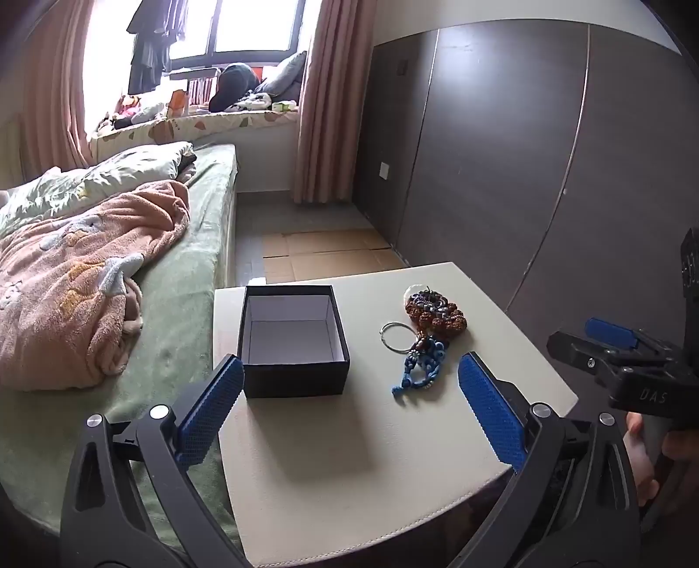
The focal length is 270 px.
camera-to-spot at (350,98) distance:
1.41 metres
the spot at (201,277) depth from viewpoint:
0.41 metres
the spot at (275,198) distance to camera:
1.77 metres
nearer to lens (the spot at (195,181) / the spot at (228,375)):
The spot at (228,375)
